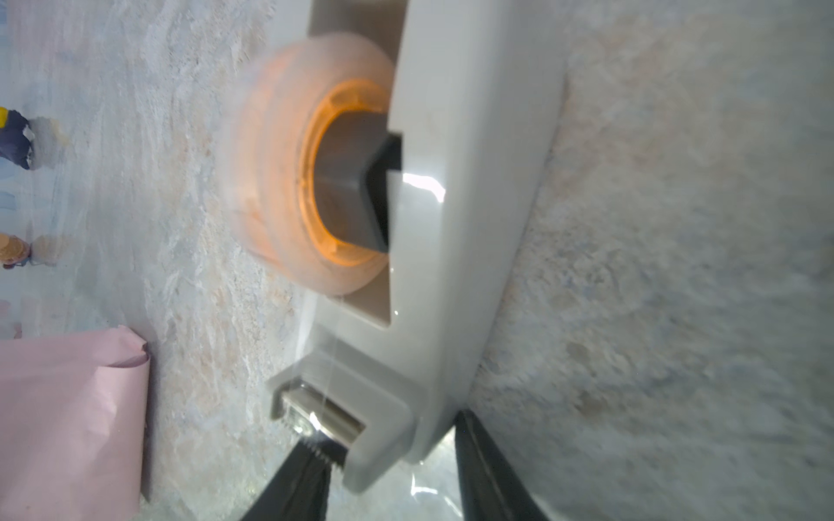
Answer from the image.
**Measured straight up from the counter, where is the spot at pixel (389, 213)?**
45 millimeters

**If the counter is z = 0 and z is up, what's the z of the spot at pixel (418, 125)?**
49 millimeters

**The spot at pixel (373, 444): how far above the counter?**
40 millimeters

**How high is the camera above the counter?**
92 millimeters

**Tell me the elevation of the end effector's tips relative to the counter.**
15 millimeters

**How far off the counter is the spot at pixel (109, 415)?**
27 millimeters

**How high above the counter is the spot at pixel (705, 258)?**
0 millimeters

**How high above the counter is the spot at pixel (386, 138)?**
49 millimeters

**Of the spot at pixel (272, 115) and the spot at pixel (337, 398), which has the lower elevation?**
The spot at pixel (337, 398)

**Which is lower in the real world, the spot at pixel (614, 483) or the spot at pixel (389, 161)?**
The spot at pixel (614, 483)

